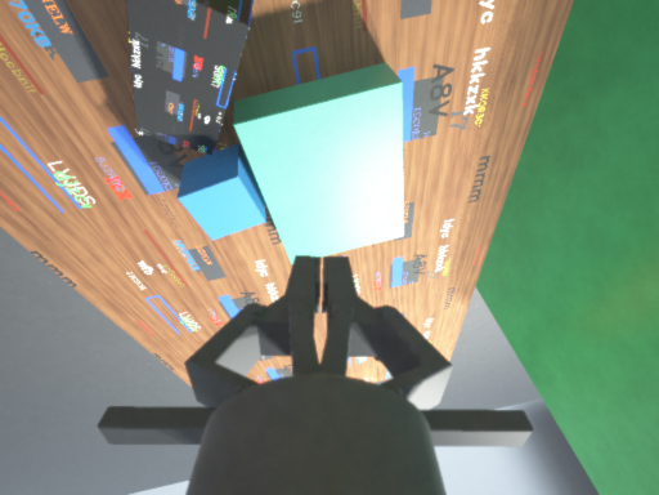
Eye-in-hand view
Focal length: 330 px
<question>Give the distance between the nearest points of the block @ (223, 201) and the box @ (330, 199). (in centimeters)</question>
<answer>0.5</answer>
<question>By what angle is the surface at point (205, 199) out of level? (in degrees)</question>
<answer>0</answer>
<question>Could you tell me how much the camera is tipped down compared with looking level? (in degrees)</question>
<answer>43</answer>
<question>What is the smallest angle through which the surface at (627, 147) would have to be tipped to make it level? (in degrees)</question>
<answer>90</answer>
